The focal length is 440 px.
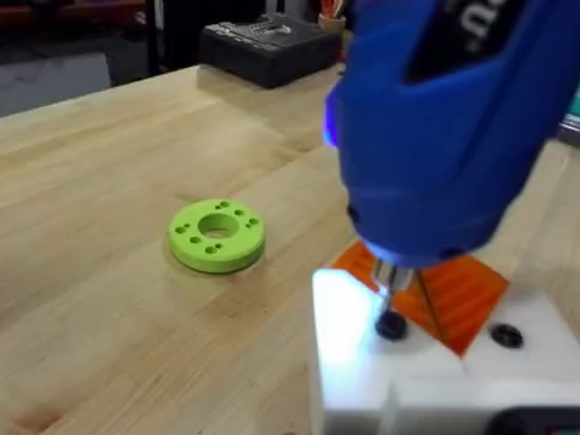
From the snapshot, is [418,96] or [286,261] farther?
[286,261]

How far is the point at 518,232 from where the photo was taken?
1.624 feet

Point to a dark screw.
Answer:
(390, 325)

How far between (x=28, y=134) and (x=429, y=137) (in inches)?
22.73

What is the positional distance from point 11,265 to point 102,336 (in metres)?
0.114

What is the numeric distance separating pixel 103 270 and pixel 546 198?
52.7 cm

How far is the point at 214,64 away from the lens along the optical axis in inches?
30.74

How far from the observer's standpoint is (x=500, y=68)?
6.9 centimetres

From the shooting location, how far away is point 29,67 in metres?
1.377

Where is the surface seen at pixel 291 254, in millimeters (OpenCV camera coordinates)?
(2, 35, 421)

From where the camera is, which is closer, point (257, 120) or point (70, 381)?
point (70, 381)

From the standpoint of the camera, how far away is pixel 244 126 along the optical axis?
0.621m

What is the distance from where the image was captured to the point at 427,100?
75 millimetres

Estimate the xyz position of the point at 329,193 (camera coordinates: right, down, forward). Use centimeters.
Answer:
(4.6, -2.7, 51.2)

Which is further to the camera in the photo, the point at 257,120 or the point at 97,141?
the point at 257,120

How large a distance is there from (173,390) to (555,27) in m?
0.299

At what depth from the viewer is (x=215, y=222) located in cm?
42.9

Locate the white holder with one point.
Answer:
[441, 370]

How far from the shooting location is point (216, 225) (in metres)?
0.430
